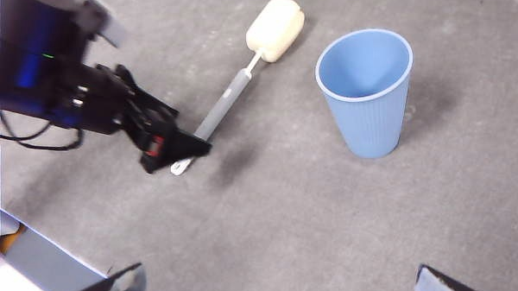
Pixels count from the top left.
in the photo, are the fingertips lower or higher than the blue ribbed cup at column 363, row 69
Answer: lower
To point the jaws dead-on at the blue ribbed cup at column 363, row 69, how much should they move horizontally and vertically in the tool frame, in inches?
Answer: right: 3.1, then up: 2.0
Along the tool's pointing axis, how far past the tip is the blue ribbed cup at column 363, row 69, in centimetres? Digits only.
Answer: 28.5
